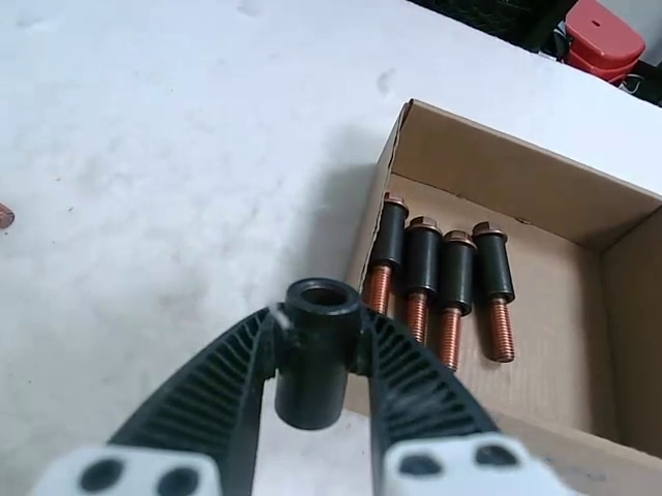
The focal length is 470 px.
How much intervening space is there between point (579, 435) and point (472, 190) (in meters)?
0.14

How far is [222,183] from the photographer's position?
0.24m

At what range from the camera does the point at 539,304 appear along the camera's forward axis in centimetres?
24.9

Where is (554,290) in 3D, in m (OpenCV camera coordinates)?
(0.117, 0.023, 0.257)

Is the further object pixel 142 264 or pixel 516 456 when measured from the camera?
pixel 142 264

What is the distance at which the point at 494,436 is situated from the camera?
0.08 metres

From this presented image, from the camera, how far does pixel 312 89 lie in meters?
0.30

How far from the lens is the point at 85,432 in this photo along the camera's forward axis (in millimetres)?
167

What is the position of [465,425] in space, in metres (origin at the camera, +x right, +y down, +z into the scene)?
(0.023, 0.032, 0.085)

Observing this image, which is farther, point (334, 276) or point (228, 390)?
point (334, 276)

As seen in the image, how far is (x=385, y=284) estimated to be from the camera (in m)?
0.22

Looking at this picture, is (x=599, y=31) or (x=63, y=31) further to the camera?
(x=599, y=31)

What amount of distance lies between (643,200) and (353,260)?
0.16 m

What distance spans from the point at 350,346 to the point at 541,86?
1.083ft

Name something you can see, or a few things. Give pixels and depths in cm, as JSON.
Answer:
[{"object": "black cylindrical sleeve", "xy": [312, 376], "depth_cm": 12.5}, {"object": "open brown cardboard box", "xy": [497, 165], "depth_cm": 25.3}]

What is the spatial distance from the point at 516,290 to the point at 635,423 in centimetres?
8.0

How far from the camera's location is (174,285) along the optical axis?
20.5cm

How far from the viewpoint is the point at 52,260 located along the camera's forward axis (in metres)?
0.20
